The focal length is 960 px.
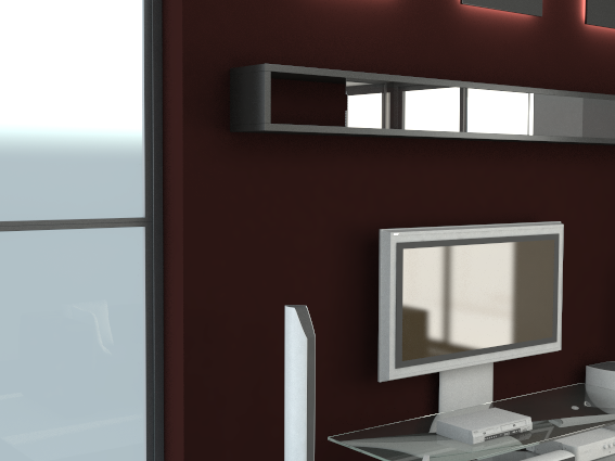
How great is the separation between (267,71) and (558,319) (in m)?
2.56

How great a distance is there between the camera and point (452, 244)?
5244 mm

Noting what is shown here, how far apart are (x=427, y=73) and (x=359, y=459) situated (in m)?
2.15

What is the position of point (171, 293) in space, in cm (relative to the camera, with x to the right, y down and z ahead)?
(-64, 30, 463)

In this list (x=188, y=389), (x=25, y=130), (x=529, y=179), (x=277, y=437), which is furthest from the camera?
(x=529, y=179)

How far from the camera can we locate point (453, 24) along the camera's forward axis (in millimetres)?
5417

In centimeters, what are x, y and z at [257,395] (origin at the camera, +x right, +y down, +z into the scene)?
(-24, 82, 480)

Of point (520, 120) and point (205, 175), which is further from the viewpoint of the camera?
point (520, 120)

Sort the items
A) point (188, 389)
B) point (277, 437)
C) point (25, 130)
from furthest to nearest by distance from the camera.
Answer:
point (277, 437)
point (188, 389)
point (25, 130)

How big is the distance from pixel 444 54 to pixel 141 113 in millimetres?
1793

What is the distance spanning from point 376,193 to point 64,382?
1851 mm

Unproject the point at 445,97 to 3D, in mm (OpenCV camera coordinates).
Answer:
(725, -702, 5016)

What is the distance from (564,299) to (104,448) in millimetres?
3067

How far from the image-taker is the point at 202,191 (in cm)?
456

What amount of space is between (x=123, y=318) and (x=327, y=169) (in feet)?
4.12

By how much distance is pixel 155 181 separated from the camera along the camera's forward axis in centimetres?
464

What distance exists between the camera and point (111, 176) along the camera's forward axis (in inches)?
178

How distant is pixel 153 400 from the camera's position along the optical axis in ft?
15.5

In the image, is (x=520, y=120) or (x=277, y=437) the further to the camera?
(x=520, y=120)

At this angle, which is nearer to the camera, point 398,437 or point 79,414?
point 79,414

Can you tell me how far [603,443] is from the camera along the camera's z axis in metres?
5.49

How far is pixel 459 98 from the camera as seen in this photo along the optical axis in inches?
200

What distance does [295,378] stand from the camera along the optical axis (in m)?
4.50
